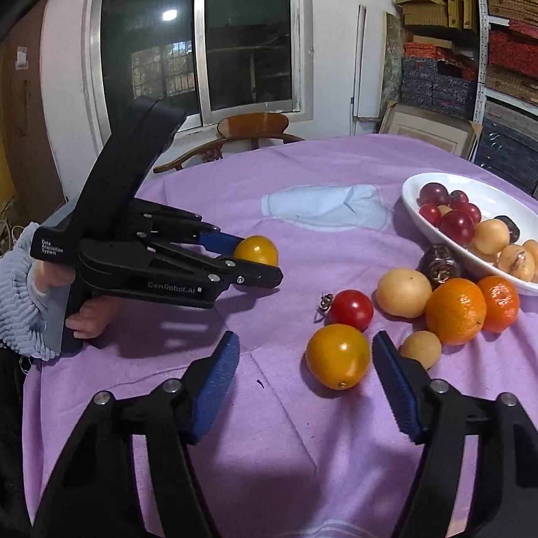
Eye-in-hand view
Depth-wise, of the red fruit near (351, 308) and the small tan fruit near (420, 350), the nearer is the small tan fruit.
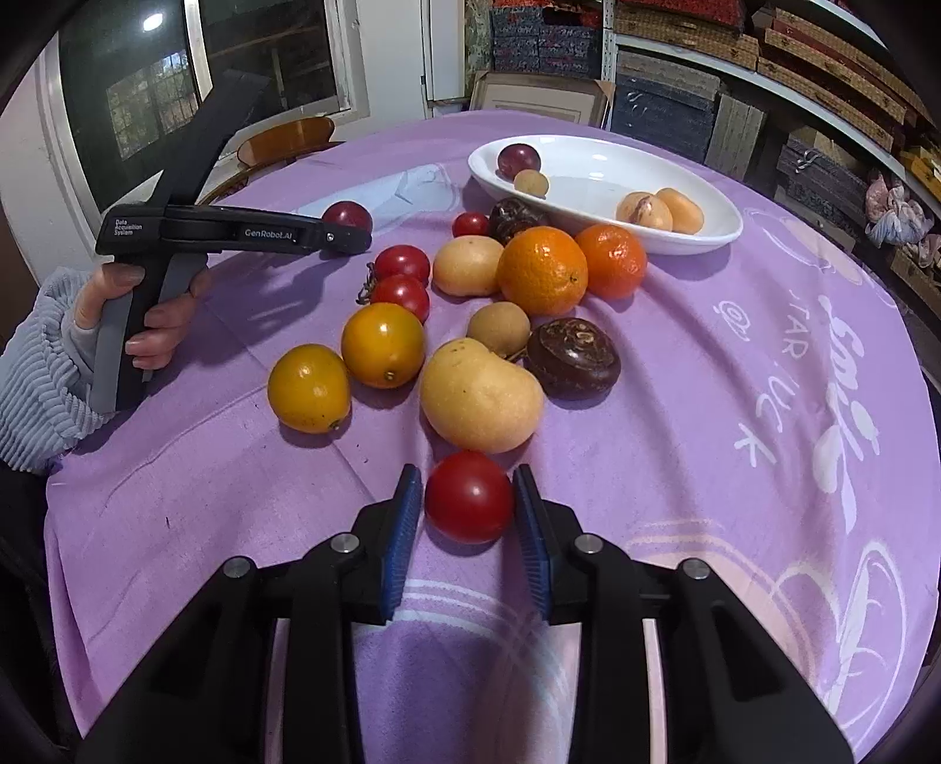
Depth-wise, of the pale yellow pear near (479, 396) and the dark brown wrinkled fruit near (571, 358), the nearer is the pale yellow pear.
